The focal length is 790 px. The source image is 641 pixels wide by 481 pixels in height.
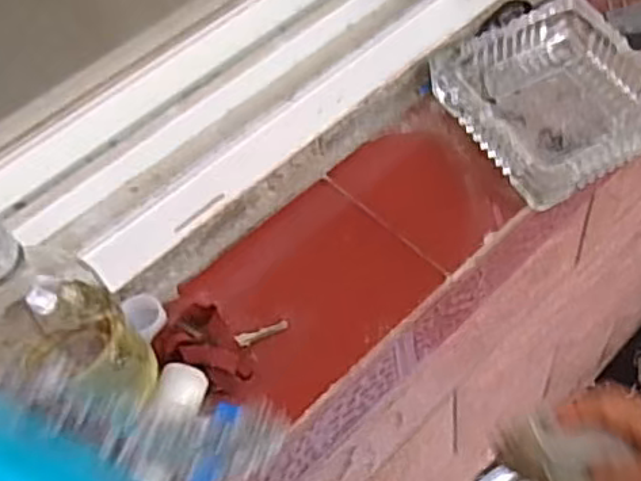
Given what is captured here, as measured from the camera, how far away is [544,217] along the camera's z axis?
1.957 ft

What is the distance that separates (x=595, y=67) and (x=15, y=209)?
0.43m

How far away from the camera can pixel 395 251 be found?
562mm

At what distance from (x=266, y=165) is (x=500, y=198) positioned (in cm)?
16.8

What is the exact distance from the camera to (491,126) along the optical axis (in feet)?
1.86

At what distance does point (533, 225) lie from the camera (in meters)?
0.59

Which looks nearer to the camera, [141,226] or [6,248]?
[6,248]

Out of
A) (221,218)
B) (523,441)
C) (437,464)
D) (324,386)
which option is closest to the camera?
(523,441)

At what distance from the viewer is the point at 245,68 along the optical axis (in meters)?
0.58

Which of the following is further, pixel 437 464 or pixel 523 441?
pixel 437 464

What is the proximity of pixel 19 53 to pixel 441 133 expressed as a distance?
1673 millimetres

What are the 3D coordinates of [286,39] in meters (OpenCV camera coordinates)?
(-0.021, -0.143, 0.589)

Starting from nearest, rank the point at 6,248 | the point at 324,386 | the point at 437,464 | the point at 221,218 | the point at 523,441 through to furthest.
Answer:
the point at 6,248 → the point at 523,441 → the point at 324,386 → the point at 221,218 → the point at 437,464

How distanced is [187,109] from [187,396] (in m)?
0.19

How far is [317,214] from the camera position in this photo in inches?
23.21

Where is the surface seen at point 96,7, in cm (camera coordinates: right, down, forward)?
(-51.8, -55.7, 206.6)

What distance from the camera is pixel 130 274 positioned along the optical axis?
537 mm

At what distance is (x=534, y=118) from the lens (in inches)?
23.51

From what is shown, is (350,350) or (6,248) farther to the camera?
(350,350)

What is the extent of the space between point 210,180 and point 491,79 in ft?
0.77

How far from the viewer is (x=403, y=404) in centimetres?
68.2

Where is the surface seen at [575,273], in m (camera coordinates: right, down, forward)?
(0.290, 0.037, 0.868)

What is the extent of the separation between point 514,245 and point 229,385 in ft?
0.78
